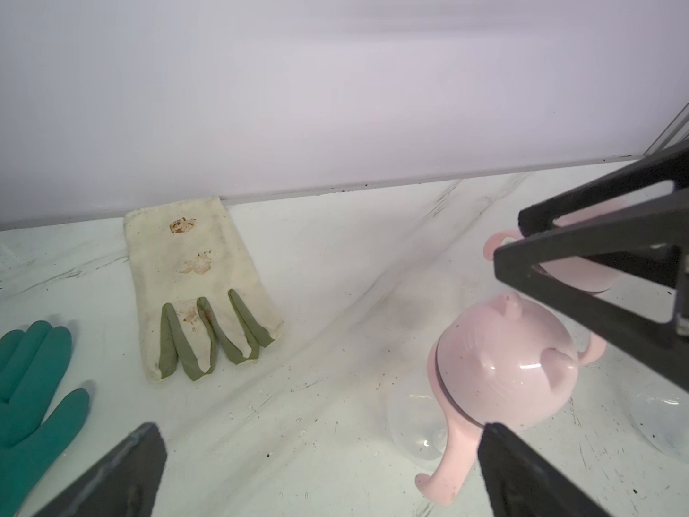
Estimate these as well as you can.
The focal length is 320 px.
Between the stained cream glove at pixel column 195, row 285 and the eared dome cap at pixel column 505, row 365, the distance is 328 millimetres.
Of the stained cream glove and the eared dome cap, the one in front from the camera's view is the eared dome cap.
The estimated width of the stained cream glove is 140 millimetres.
